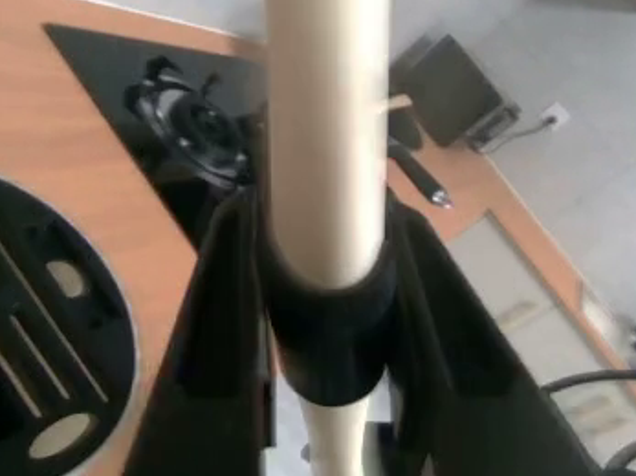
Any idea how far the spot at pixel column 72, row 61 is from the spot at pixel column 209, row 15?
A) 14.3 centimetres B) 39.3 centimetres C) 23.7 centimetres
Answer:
B
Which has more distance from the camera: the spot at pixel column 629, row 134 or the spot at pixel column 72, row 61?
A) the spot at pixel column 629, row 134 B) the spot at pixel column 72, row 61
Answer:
A
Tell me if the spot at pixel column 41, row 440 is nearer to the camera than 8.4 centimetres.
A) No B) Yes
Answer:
A
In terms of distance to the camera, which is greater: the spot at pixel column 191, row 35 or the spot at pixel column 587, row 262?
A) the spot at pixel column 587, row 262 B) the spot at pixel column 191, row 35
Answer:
A
